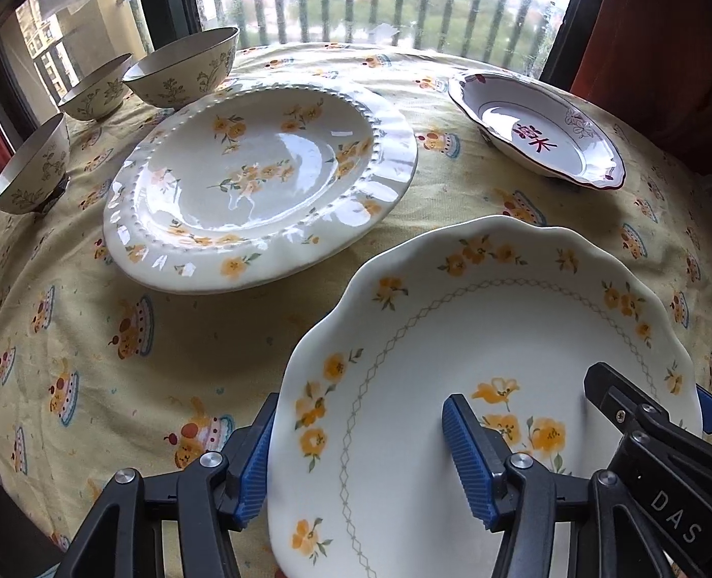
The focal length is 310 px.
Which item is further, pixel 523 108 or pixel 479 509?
pixel 523 108

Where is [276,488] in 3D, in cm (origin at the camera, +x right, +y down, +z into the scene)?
(-2.5, 6.0, 8.0)

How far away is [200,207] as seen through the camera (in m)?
0.181

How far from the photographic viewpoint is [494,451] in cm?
7.5

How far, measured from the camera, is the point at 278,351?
5.73 inches

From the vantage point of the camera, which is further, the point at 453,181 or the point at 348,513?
the point at 453,181

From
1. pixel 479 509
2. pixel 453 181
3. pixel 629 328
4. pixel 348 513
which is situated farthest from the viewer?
pixel 453 181

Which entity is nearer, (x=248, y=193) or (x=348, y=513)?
(x=348, y=513)

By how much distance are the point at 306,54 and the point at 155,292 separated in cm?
34.6

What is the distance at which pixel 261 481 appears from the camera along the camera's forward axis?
0.078 metres

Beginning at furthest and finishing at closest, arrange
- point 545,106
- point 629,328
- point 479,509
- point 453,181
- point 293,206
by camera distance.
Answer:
point 545,106 > point 453,181 > point 293,206 > point 629,328 > point 479,509

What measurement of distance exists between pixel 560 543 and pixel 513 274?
5.26 inches

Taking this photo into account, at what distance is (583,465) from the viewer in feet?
0.329

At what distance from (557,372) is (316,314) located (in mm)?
123

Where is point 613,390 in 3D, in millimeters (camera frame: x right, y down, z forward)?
(109, 40, 93)

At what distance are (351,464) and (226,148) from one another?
22.5 centimetres

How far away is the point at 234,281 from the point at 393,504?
0.362ft

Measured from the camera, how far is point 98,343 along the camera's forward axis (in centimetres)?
14.4

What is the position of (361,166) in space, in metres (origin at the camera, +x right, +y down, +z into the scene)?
(0.003, -0.070, 0.169)

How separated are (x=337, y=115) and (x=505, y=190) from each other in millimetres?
134

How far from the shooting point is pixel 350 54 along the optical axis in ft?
1.019

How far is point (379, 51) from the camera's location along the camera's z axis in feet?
1.037

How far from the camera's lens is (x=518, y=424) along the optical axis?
11.4 cm
